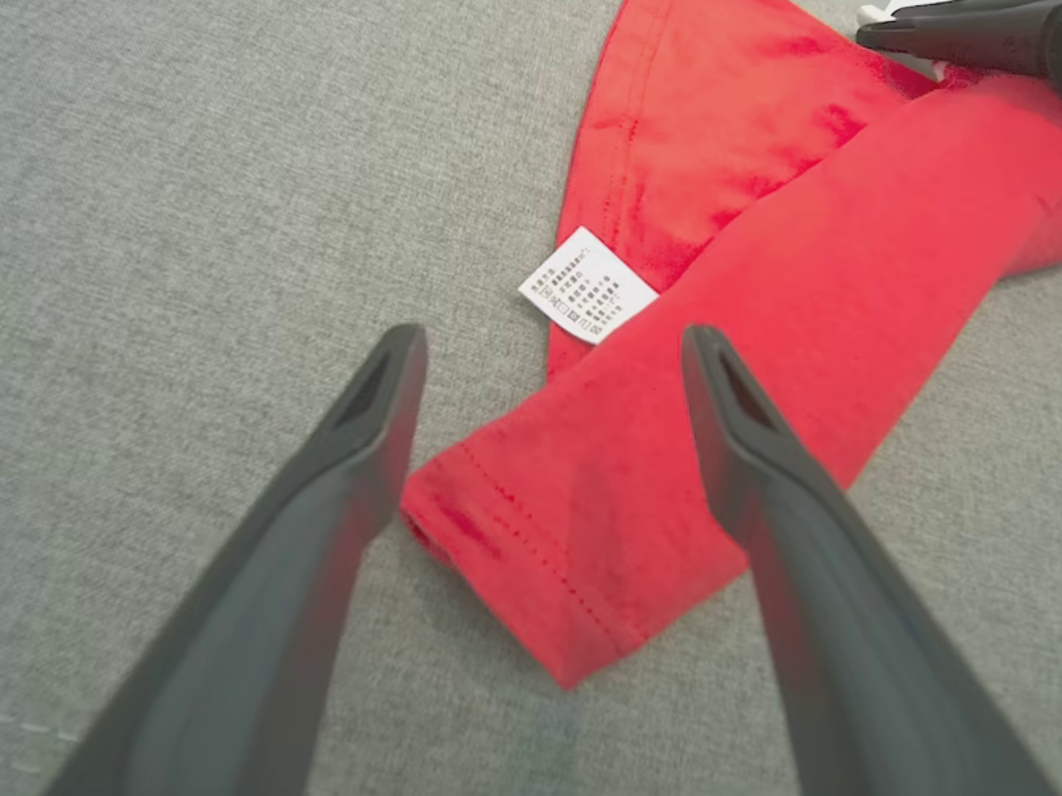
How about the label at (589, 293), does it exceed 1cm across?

Yes.

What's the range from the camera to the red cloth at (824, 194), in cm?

19.4

